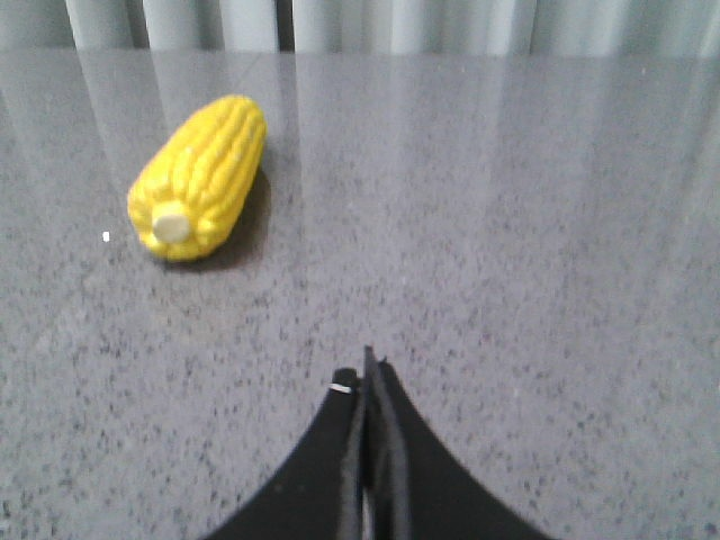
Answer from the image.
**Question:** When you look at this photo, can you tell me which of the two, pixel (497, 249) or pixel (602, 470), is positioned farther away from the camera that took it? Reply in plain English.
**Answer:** In this photo, of pixel (497, 249) and pixel (602, 470), the more distant one is pixel (497, 249).

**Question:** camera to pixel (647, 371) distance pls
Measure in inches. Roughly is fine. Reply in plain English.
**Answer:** The estimated depth of pixel (647, 371) from the camera is 8 inches.

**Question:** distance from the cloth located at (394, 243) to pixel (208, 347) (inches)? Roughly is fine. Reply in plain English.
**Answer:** No cloth in view, so I can't say.

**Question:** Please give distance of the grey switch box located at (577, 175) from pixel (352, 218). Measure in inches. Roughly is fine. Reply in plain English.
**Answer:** I don't see the grey switch box anywhere in the frame.

